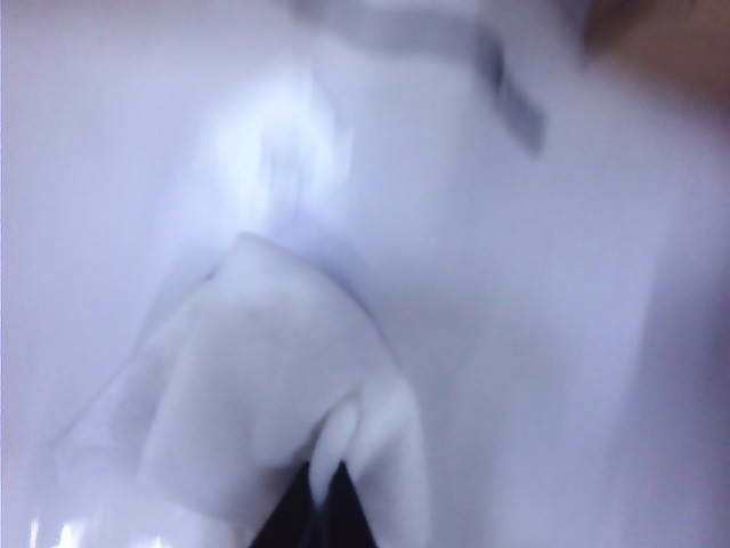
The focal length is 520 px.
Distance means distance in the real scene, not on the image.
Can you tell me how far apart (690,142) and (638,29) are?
0.084ft

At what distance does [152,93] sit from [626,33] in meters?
0.094

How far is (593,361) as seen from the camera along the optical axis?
0.355 ft

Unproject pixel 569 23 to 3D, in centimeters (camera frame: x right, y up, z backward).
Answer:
(4.0, 5.0, -10.5)

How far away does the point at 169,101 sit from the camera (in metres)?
0.100

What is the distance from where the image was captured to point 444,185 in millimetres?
105

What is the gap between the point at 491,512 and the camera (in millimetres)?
108

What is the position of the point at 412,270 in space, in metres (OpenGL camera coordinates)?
(0.008, 0.000, -0.105)

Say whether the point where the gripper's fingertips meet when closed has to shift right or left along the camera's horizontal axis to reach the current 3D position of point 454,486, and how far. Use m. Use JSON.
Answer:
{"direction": "right", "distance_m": 0.026}

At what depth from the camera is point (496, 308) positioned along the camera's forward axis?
0.106 metres

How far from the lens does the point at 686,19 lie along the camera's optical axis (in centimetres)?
9.7

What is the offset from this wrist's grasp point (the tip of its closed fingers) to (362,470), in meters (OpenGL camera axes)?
(0.007, -0.003, -0.009)

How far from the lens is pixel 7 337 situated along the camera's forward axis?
0.099m

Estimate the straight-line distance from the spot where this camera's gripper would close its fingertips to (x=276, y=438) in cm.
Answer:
1.3

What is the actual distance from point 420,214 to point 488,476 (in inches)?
2.20

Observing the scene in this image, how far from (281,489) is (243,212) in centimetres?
5.6

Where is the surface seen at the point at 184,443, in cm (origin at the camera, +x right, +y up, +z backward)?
(-3.6, -3.3, -10.1)

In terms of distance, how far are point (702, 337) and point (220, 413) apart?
0.329 feet

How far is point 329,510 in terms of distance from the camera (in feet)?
0.274

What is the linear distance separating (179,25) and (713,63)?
105 millimetres

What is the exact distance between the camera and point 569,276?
10.7cm
